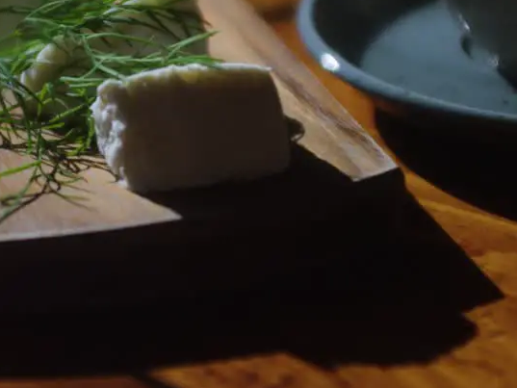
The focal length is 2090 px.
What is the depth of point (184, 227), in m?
0.456
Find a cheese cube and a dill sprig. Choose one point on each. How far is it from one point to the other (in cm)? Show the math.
Cheese cube: pixel (192, 125), depth ≈ 46.2 cm
Dill sprig: pixel (38, 63), depth ≈ 50.2 cm
Gap across the image ≈ 3.9 cm
Depth gap = 50.2 − 46.2 = 4.0 cm
Total distance = √(gap across the image² + depth gap²) = √(3.9² + 4.0²) = 5.6 cm
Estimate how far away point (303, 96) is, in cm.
51.8
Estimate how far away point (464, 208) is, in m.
0.500
